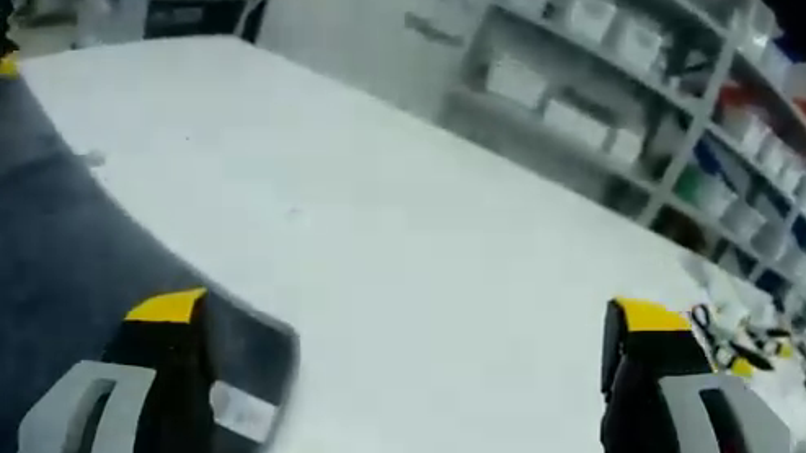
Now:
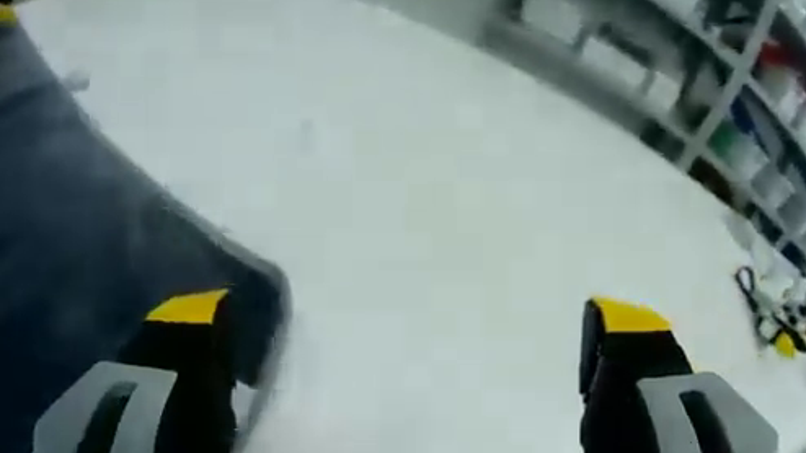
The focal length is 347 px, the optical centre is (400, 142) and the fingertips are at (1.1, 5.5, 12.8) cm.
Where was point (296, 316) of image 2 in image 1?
[302, 366]
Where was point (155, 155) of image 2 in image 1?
[174, 230]
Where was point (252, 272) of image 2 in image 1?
[268, 329]
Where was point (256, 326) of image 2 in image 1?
[268, 373]
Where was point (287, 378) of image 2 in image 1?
[297, 420]
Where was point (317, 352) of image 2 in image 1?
[319, 392]
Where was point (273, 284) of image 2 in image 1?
[284, 338]
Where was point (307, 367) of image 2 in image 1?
[313, 410]
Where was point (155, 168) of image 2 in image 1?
[172, 242]
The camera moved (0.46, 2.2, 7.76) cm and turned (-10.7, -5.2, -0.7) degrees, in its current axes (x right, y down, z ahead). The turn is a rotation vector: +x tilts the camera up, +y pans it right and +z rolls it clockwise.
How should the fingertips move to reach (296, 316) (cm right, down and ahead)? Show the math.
Same point in image 1: (302, 366)
Lens distortion: too large to triangulate
Depth ~ 17.4 cm
Right of the camera ~ -6.0 cm
Down from the camera ~ 10.0 cm
Offset = (right, down, depth) - fingertips = (-6.0, 10.0, 17.4) - (1.1, 5.5, 12.8) = (-7.1, 4.5, 4.6) cm
Between the fingers? no
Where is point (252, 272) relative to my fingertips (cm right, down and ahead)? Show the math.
Same point in image 1: (268, 329)
Lens distortion: too large to triangulate
Depth ~ 17.8 cm
Right of the camera ~ -8.6 cm
Down from the camera ~ 7.6 cm
Offset = (right, down, depth) - fingertips = (-8.6, 7.6, 17.8) - (1.1, 5.5, 12.8) = (-9.7, 2.1, 5.0) cm
Between the fingers? no
